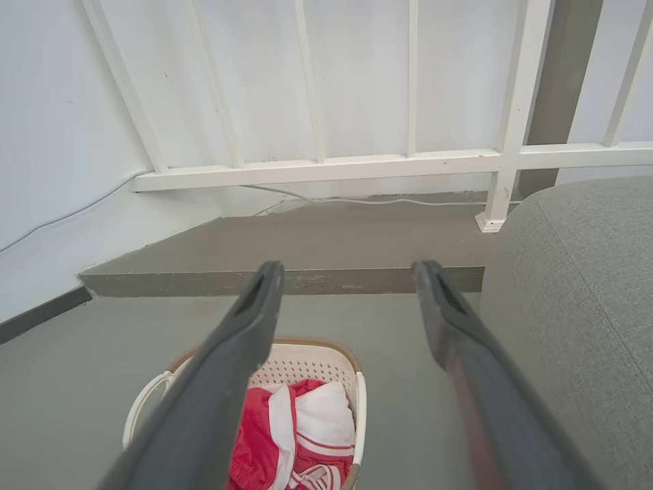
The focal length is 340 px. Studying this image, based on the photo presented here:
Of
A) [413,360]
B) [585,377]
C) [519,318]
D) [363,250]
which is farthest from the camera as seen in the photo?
[363,250]

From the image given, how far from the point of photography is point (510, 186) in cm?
70.3

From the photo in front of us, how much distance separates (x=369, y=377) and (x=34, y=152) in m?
0.801

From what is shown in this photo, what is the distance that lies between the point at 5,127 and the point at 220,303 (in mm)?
545

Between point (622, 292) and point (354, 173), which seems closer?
point (622, 292)

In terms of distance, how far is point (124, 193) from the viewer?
2.688 ft

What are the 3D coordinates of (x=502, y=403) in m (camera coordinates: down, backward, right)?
(0.031, -0.063, 0.034)

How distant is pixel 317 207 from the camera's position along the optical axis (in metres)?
0.973

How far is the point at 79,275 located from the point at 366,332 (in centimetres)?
72.3

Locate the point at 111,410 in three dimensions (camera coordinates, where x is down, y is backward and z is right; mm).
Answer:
(300, -606, -387)

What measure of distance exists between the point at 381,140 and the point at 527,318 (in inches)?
27.85

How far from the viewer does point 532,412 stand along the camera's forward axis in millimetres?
60

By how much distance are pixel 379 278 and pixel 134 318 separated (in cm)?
58.0

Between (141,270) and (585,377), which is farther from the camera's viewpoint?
(141,270)

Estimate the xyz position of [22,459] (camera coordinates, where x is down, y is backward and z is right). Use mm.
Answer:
(360, -547, -511)

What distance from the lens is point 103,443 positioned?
21.91 inches

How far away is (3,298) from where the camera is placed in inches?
29.94

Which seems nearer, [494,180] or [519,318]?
[519,318]

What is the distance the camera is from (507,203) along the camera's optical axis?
2.386 feet

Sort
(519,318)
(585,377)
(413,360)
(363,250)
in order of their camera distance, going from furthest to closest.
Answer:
(363,250) > (413,360) > (519,318) > (585,377)

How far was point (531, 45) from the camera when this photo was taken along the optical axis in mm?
556

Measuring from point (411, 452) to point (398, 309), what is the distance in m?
0.282

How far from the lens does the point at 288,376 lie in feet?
1.774
